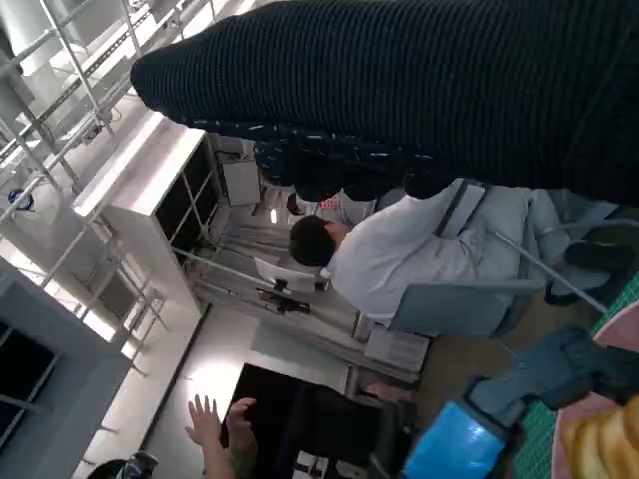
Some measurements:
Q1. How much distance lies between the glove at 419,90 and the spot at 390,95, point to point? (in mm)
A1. 5 millimeters.

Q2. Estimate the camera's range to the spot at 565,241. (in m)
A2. 1.22 meters.

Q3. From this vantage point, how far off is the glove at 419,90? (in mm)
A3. 73 millimeters.

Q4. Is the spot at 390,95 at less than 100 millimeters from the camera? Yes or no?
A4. Yes.

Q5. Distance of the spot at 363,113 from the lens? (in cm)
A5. 8 centimeters.

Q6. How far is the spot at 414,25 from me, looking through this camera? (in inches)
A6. 3 inches.

